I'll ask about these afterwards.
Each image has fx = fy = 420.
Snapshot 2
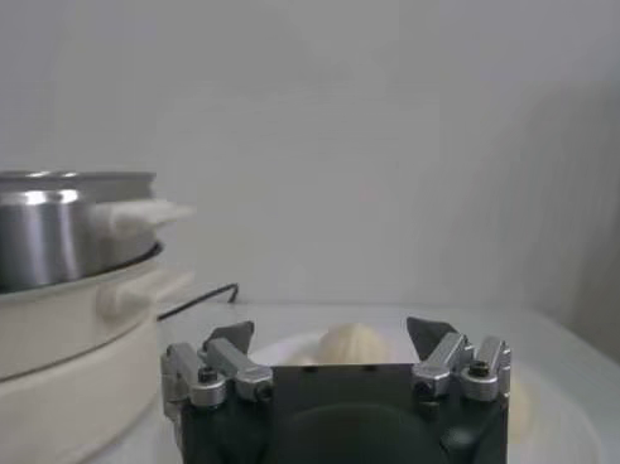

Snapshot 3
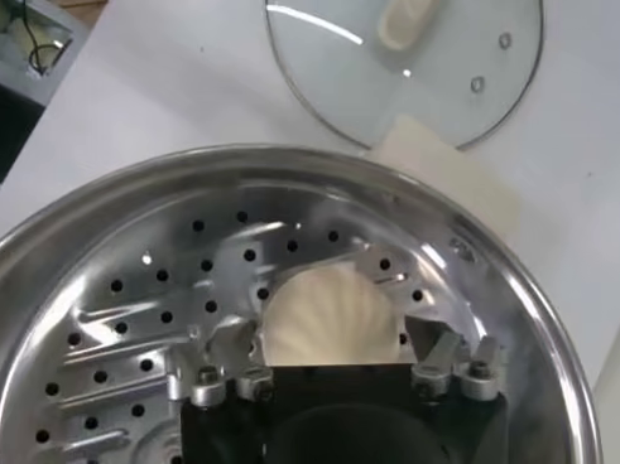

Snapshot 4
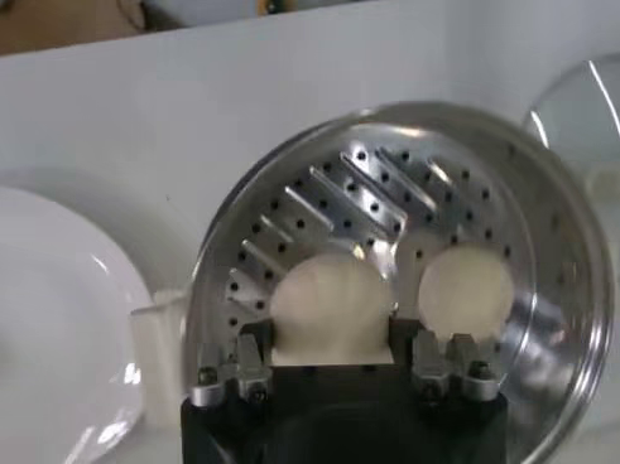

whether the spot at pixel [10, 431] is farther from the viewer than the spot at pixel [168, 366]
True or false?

true

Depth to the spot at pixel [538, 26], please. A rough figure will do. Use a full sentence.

From the lens, the spot at pixel [538, 26] is about 0.48m away.

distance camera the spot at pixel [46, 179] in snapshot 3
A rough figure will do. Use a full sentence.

The depth of the spot at pixel [46, 179] in snapshot 3 is 0.37m.

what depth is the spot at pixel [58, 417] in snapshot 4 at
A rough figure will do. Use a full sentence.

Looking through the camera, the spot at pixel [58, 417] in snapshot 4 is about 0.46m away.

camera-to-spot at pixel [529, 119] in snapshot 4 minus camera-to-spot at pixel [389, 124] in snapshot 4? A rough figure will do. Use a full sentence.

The depth of the spot at pixel [529, 119] in snapshot 4 exceeds that of the spot at pixel [389, 124] in snapshot 4 by 0.19m.

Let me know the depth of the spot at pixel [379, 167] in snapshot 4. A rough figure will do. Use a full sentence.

Looking through the camera, the spot at pixel [379, 167] in snapshot 4 is about 0.32m away.

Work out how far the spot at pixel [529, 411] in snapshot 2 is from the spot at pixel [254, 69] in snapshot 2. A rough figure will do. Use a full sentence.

The direct distance between the spot at pixel [529, 411] in snapshot 2 and the spot at pixel [254, 69] in snapshot 2 works out to 0.58m.

